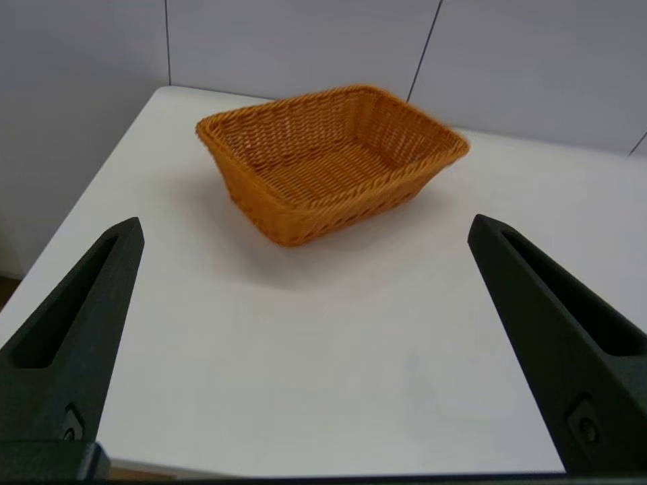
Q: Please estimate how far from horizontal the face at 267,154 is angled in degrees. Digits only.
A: 78
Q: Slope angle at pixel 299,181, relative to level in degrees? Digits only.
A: 2
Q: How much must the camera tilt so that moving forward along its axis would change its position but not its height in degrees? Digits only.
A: 42
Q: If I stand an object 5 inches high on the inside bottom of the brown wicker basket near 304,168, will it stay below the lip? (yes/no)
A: no
